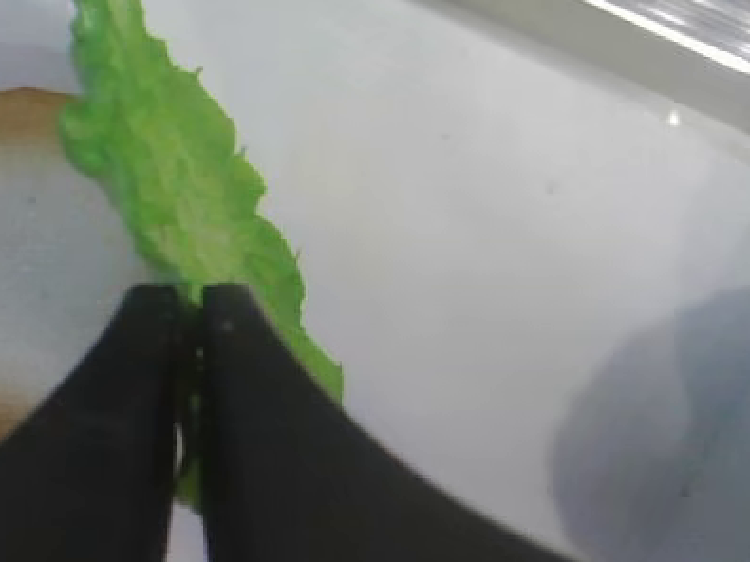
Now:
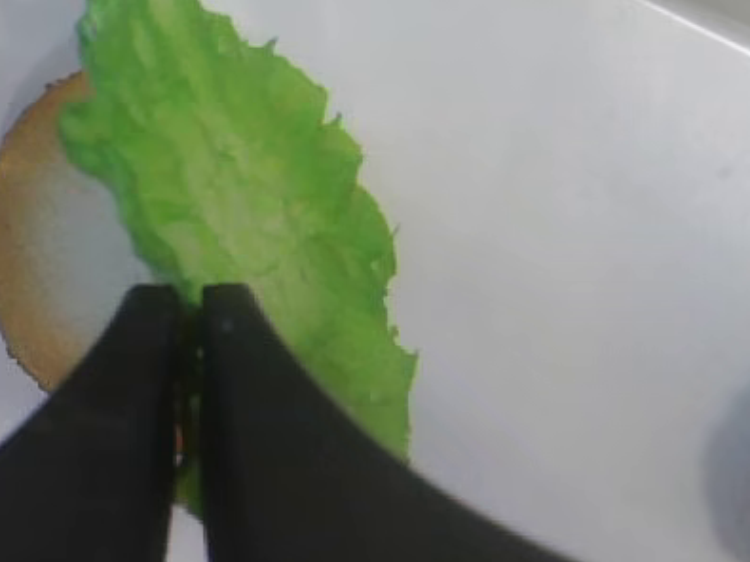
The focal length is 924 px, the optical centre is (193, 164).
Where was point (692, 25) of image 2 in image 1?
[520, 51]
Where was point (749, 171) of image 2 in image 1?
[577, 185]
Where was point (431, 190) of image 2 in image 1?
[291, 211]
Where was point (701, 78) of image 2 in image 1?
[531, 100]
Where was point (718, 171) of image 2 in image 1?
[550, 186]
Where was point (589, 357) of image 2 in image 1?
[441, 364]
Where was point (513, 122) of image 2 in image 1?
[364, 144]
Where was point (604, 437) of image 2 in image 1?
[458, 440]
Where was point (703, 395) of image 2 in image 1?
[545, 396]
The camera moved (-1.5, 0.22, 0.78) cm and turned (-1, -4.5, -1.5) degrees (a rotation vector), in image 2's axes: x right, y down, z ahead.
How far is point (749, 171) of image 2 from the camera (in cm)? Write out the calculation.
In image 1: (577, 185)
Lens distortion: small
Without the rotation = (577, 185) rotated by (1, 4.5, 1.5) degrees = (664, 181)
Shift in x = 664 - 749 = -85 px
Pixels from centre = 664 - 193 = 471 px
Depth = (focal length * move right - pixels from centre * move ahead) / shift = (924 * (-1.5) - 471 * 0.78) / (-85) = (-1386 - 367.38) / (-85) = -1753.38 / (-85) = 20.6 cm
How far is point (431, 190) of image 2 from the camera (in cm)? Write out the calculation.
In image 1: (291, 211)
Lens distortion: small
Without the rotation = (291, 211) rotated by (1, 4.5, 1.5) degrees = (364, 199)
Shift in x = 364 - 431 = -67 px
Pixels from centre = 364 - 193 = 171 px
Depth = (focal length * move right - pixels from centre * move ahead) / shift = (924 * (-1.5) - 171 * 0.78) / (-67) = (-1386 - 133.38) / (-67) = -1519.38 / (-67) = 22.7 cm
